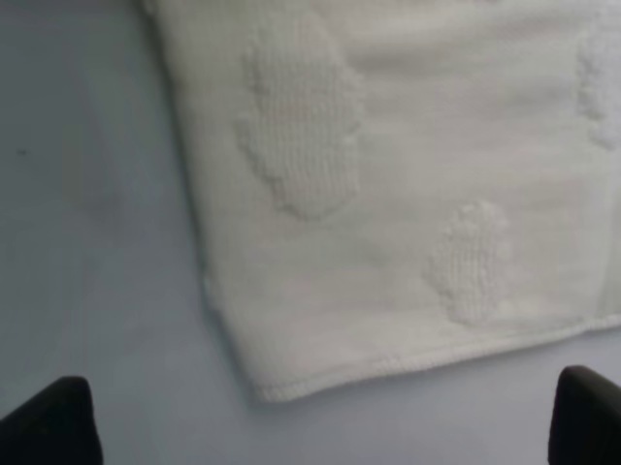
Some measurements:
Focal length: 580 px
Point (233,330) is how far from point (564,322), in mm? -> 108 mm
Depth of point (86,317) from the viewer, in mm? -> 165 mm
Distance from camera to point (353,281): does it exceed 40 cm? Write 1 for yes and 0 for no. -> 0
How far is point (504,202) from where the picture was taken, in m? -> 0.167 m
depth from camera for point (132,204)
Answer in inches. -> 6.0 in
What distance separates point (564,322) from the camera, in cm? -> 19.2 cm
